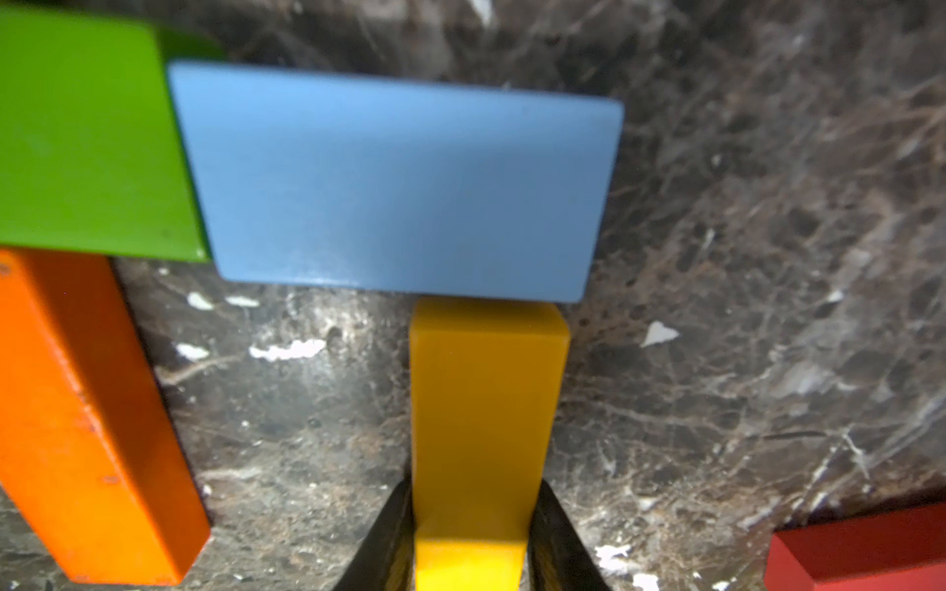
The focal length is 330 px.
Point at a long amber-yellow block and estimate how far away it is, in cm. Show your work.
Position in the image: (484, 410)
Endpoints: (412, 444), (548, 444)
Apparent size = 548 - 412 = 136 px
Actual size ≈ 2.9 cm
Depth = focal length * actual size / apparent size = 330 * 2.9 / 136 = 7.0 cm
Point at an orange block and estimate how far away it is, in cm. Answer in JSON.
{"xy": [86, 418], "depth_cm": 6.6}
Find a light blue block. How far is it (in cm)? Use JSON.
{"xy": [398, 184], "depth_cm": 4.9}
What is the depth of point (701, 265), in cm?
7.1
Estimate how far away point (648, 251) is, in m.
0.069
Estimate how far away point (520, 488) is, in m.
0.076
